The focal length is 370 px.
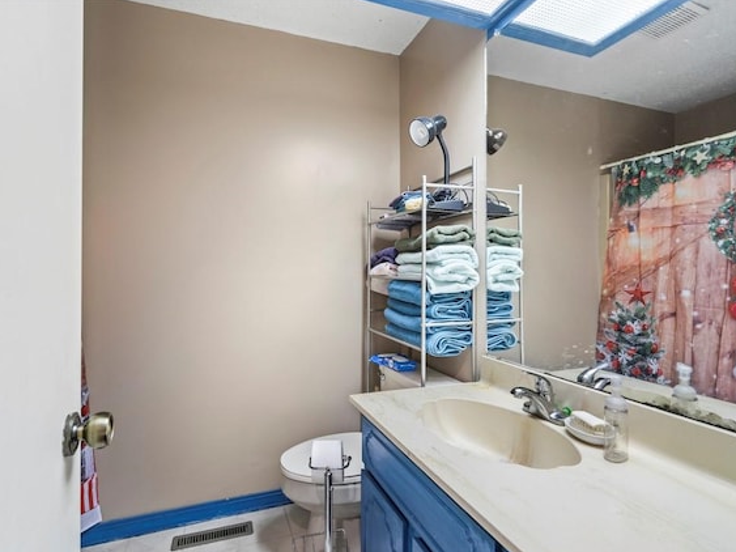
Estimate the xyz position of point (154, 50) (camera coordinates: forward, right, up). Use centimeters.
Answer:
(164, -98, 103)

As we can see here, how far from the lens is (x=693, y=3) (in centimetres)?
88

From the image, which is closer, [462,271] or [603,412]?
[603,412]

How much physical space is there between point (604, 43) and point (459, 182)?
0.60 metres

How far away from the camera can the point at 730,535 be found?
59 cm

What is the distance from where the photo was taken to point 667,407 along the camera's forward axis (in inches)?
34.0

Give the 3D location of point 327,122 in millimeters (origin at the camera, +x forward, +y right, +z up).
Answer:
(1908, -216, 801)

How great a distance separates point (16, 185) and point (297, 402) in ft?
5.37

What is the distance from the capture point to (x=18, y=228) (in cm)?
42

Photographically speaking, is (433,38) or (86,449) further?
(433,38)

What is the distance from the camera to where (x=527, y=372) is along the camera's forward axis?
1.22 m

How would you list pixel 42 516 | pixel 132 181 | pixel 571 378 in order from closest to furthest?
1. pixel 42 516
2. pixel 571 378
3. pixel 132 181

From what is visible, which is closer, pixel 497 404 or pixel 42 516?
pixel 42 516

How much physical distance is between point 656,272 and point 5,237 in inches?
48.2

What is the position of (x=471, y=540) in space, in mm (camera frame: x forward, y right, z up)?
(676, 186, -482)

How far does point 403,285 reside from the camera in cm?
151

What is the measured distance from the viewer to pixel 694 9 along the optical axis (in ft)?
2.89

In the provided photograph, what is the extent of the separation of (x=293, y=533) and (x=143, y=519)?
68 centimetres

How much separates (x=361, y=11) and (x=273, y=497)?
2.37 m

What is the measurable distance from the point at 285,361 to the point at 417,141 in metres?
1.21

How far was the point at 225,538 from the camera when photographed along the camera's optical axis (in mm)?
1599

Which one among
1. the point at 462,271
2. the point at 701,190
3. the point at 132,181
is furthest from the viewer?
the point at 132,181

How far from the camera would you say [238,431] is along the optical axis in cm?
177
